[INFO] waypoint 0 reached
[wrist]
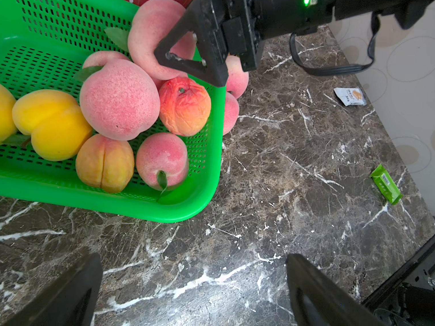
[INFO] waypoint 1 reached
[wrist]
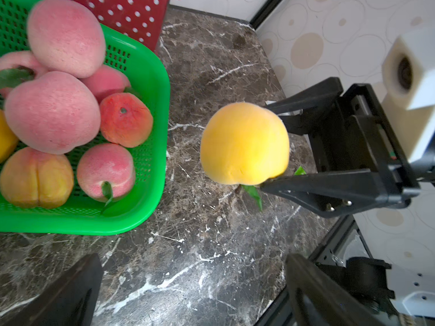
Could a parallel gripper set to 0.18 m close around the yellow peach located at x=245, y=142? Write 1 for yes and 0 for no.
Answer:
1
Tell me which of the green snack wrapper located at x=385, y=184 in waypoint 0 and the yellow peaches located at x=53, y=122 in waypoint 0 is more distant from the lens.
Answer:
green snack wrapper
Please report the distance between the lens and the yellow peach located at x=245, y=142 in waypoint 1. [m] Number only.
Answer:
0.146
